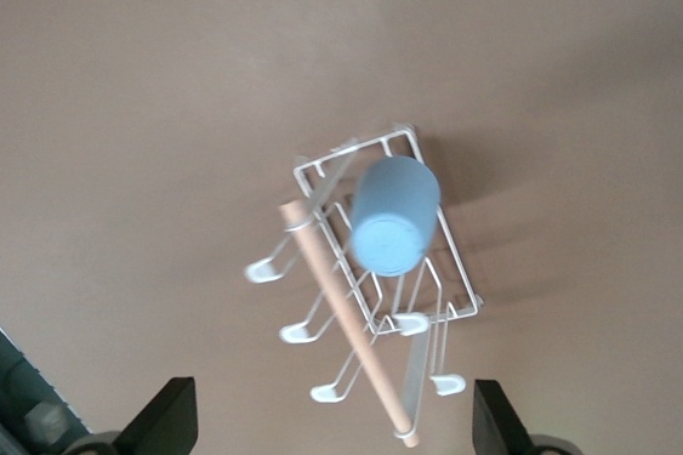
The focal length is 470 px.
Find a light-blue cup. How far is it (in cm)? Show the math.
Pixel: (393, 219)
Edge pixels: (351, 212), (437, 220)
Span in the image = √((437 - 351)² + (220 - 212)²) = 86 px
True span ≈ 6.6 cm
Distance from the camera = focal length × true span / span in the image = 470 × 6.6 / 86 = 36.1 cm
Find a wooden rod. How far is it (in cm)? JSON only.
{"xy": [342, 297], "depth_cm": 36.0}
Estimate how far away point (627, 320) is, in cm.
51.4
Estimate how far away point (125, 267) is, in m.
0.64
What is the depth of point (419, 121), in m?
0.46
